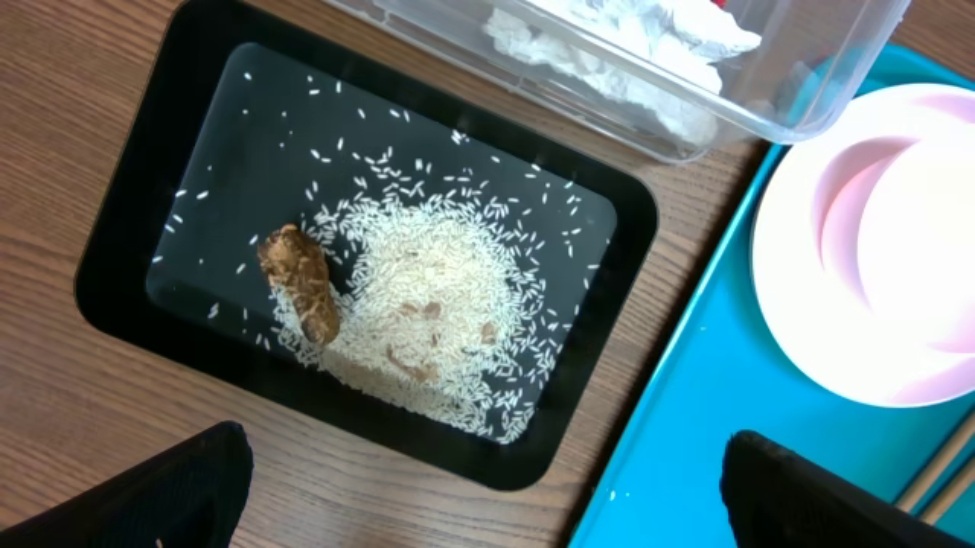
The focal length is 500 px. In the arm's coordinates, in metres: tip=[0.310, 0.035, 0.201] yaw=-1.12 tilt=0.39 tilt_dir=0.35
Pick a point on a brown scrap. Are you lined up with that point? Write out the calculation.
Brown scrap: at (290, 253)
Where the gripper would land: (473, 308)
Offset right in the picture ≈ -0.100 m
Offset up in the picture ≈ 0.032 m
Picture right, in the arm's axes = (cos(yaw), sin(yaw)) = (cos(-1.12), sin(-1.12)) = (0.436, -0.900)
Picture up, in the arm's axes = (-sin(yaw), cos(yaw)) = (0.900, 0.436)
Move = offset right × picture right + offset up × picture up = -0.100 × (0.436, -0.900) + 0.032 × (0.900, 0.436) = (-0.015, 0.104) m
Goal = tip + move = (0.310, 0.035) + (-0.015, 0.104) = (0.295, 0.139) m
Distance to move = √((-0.015)² + 0.104²) = 0.105 m
Lined up (within 0.02 m)? 0.105 ≥ 0.02, so no
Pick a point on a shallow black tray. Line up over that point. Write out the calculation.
Shallow black tray: at (215, 25)
Where the gripper would land: (473, 308)
Offset right in the picture ≈ -0.138 m
Offset up in the picture ≈ 0.153 m
Picture right, in the arm's axes = (cos(yaw), sin(yaw)) = (cos(-1.12), sin(-1.12)) = (0.436, -0.900)
Picture up, in the arm's axes = (-sin(yaw), cos(yaw)) = (0.900, 0.436)
Move = offset right × picture right + offset up × picture up = -0.138 × (0.436, -0.900) + 0.153 × (0.900, 0.436) = (0.078, 0.191) m
Goal = tip + move = (0.310, 0.035) + (0.078, 0.191) = (0.388, 0.226) m
Distance to move = √(0.078² + 0.191²) = 0.206 m
Lined up before the move (within 0.02 m)? 0.206 ≥ 0.02, so no
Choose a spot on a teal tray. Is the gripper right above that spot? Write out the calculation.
Teal tray: at (728, 387)
Where the gripper would land: (473, 308)
Offset right in the picture ≈ 0.161 m
Offset up in the picture ≈ -0.050 m
Picture right, in the arm's axes = (cos(yaw), sin(yaw)) = (cos(-1.12), sin(-1.12)) = (0.436, -0.900)
Picture up, in the arm's axes = (-sin(yaw), cos(yaw)) = (0.900, 0.436)
Move = offset right × picture right + offset up × picture up = 0.161 × (0.436, -0.900) + (-0.050) × (0.900, 0.436) = (0.025, -0.167) m
Goal = tip + move = (0.310, 0.035) + (0.025, -0.167) = (0.335, -0.132) m
Distance to move = √(0.025² + (-0.167)²) = 0.169 m
Lined up (within 0.02 m)? 0.169 ≥ 0.02, so no
